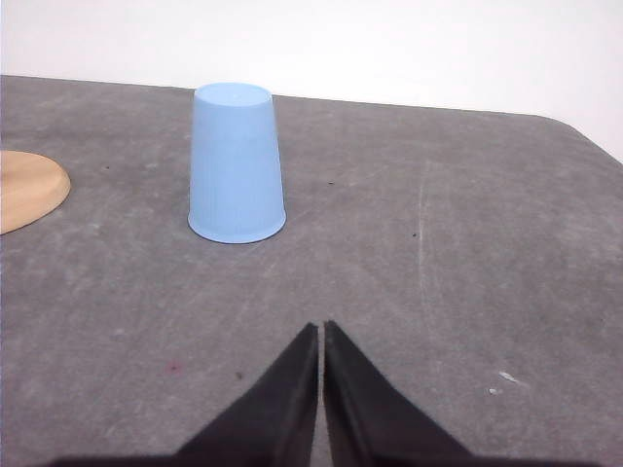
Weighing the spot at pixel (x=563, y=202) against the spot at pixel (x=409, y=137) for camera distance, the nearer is the spot at pixel (x=563, y=202).
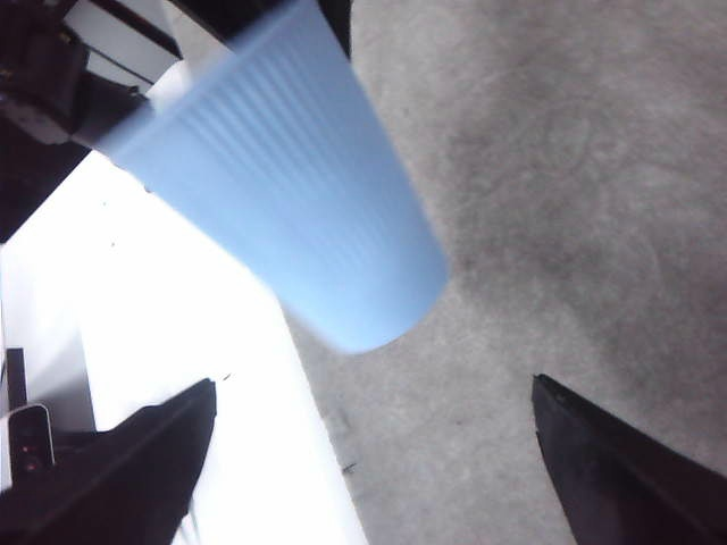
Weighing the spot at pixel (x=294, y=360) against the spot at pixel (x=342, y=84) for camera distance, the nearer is the spot at pixel (x=342, y=84).
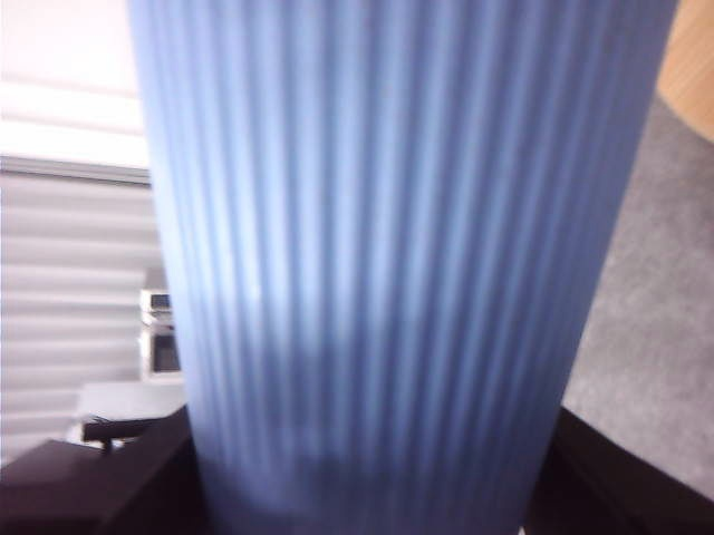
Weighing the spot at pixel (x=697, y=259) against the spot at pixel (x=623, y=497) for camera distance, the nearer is the spot at pixel (x=623, y=497).
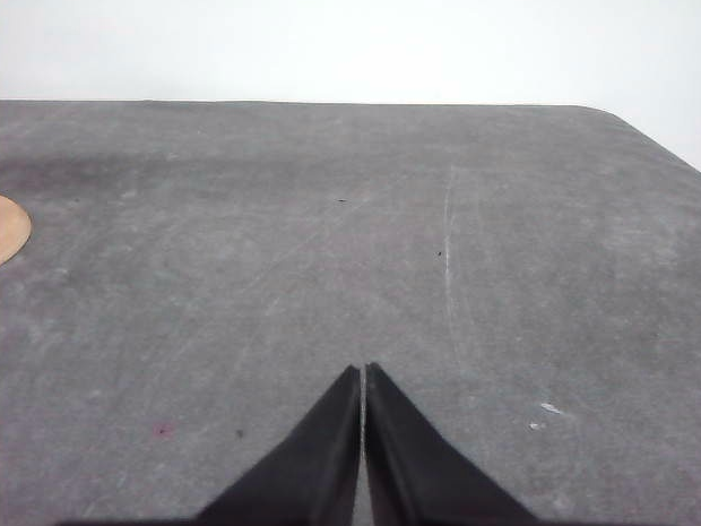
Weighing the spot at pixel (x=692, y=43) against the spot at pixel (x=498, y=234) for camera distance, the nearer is the spot at pixel (x=498, y=234).
